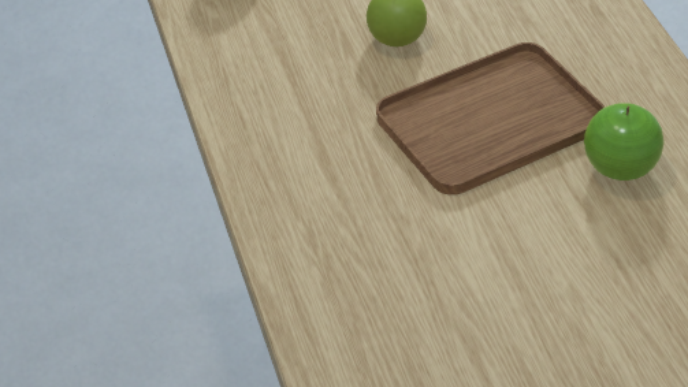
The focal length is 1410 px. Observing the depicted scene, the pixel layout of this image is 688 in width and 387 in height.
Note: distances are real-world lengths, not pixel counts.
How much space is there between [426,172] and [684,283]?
10.62 inches

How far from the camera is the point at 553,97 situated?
1.438 meters

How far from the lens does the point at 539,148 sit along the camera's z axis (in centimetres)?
137.1

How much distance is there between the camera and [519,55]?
1.488m

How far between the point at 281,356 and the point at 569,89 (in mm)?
440

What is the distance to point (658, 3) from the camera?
258.2 cm

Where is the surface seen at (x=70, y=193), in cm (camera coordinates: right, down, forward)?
(-44.0, 0.0, 230.0)

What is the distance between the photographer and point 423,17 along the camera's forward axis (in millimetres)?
1483

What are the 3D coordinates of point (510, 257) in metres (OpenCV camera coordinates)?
(0.153, 0.059, 1.290)

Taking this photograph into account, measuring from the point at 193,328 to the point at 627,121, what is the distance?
954 mm

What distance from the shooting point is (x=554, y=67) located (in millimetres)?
1468

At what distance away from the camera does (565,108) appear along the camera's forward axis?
1.425 meters

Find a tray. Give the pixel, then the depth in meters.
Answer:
[488, 116], 1.422 meters

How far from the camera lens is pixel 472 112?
4.682ft
